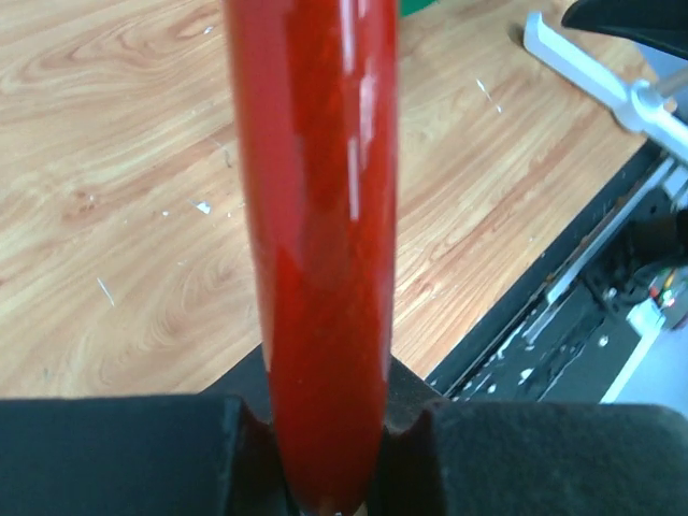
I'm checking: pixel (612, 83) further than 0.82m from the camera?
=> No.
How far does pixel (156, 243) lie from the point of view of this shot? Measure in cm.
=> I'd say 34.0cm.
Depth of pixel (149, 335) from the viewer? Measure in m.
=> Close to 0.325m.
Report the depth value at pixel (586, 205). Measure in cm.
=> 53.0cm from the camera.
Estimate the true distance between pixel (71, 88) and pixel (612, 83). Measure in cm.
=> Around 57.8cm, point to point.
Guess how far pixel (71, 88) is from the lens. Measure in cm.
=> Approximately 34.1cm.
